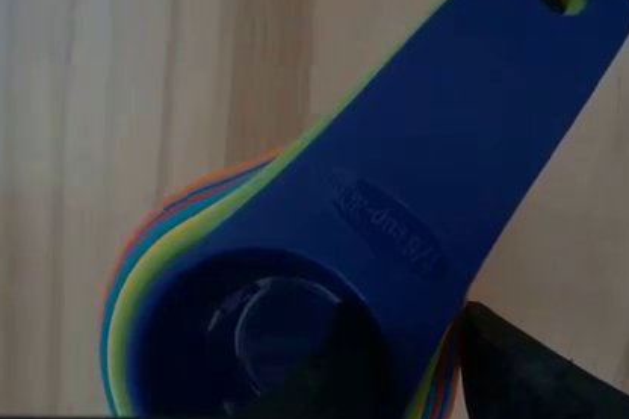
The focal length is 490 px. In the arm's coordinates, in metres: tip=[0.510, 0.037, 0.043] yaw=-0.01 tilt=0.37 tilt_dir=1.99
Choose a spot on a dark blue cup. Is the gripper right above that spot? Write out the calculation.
Dark blue cup: at (396, 226)
Where the gripper would land: (429, 330)
Offset right in the image: about -0.003 m
Offset up in the image: about 0.023 m
Image right, in the arm's axes = (cos(yaw), sin(yaw)) = (cos(-0.01), sin(-0.01)) = (1.000, -0.010)
Image up, in the arm's axes = (-sin(yaw), cos(yaw)) = (0.010, 1.000)
Move = offset right * image right + offset up * image up = -0.003 * (1.000, -0.010) + 0.023 * (0.010, 1.000) = (-0.003, 0.023) m
Target = tip + move = (0.510, 0.037) + (-0.003, 0.023) = (0.507, 0.060) m
Length of the move = sqrt((-0.003)^2 + 0.023^2) = 0.023 m
Lined up (within 0.02 m)? 0.023 >= 0.02, so no
